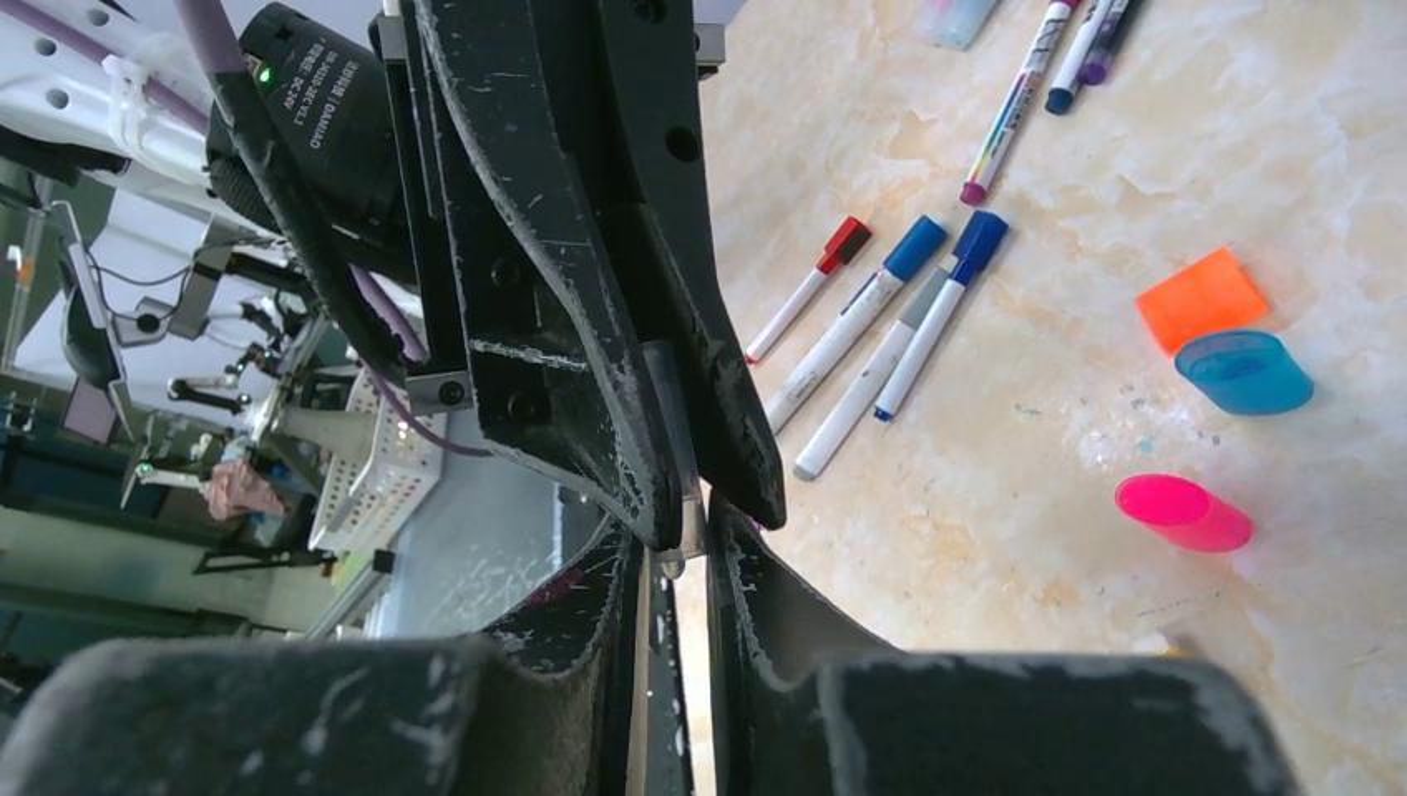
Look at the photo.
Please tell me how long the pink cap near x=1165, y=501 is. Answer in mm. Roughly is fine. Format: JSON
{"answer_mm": 38}
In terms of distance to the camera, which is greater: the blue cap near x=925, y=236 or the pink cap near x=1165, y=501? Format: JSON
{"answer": "blue cap"}
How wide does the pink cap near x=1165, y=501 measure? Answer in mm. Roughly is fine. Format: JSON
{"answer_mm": 17}
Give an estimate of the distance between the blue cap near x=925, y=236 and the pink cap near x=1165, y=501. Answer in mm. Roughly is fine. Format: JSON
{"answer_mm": 180}
